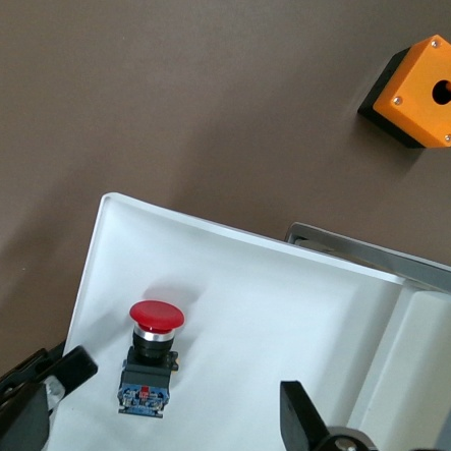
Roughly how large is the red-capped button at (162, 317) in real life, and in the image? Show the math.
Actual size ≈ 3.6 cm
Endpoints: (131, 317), (183, 317)
Size in the image = 183 − 131 = 52 px
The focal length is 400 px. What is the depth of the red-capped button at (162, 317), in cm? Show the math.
Depth = focal length × actual size ÷ size in the image = 400 × 3.6 ÷ 52 = 27.7 cm
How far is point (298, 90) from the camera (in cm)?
41.4
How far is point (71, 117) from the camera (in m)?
0.404
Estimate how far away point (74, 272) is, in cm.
43.9
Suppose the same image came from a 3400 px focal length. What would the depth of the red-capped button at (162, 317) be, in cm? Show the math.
Depth = focal length × actual size ÷ size in the image = 3400 × 3.6 ÷ 52 = 235.4 cm
